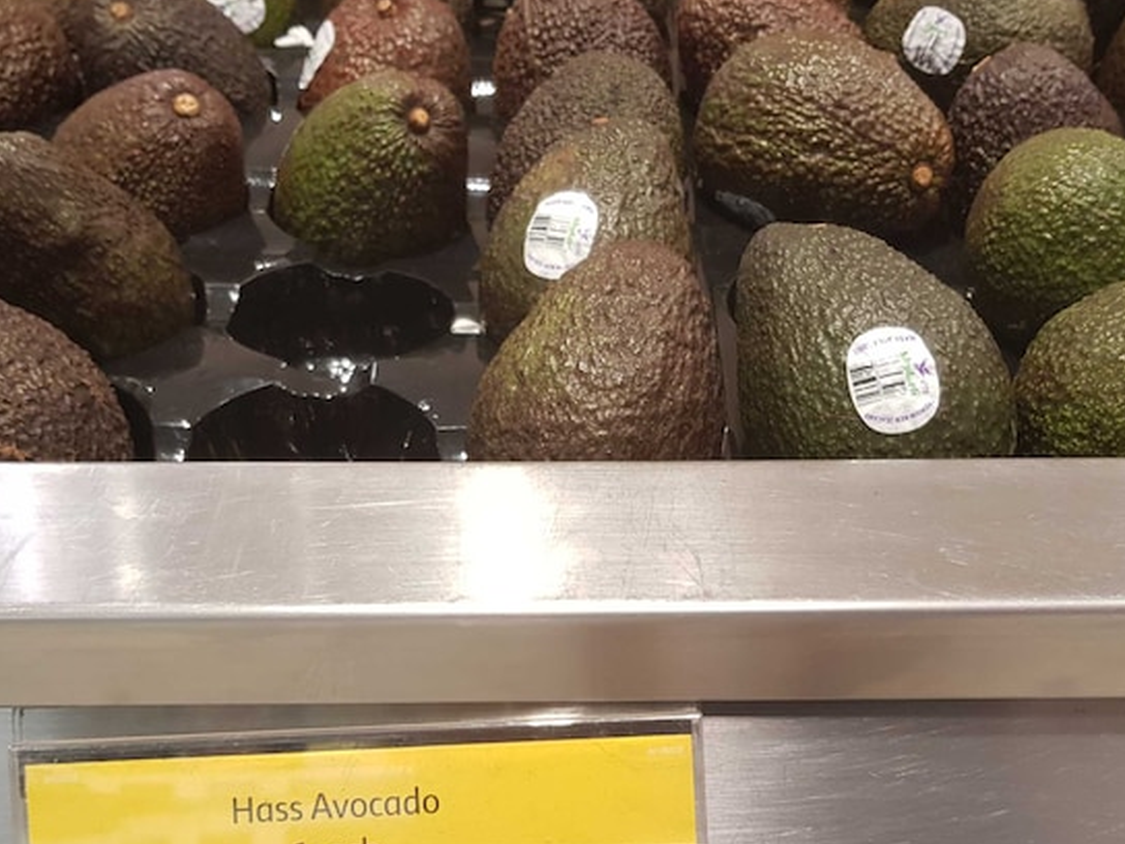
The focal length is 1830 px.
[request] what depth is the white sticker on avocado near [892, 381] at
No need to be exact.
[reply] 50 cm.
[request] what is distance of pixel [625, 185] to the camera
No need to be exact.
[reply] 58 cm.
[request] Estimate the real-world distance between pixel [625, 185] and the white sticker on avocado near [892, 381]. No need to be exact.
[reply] 12 cm.
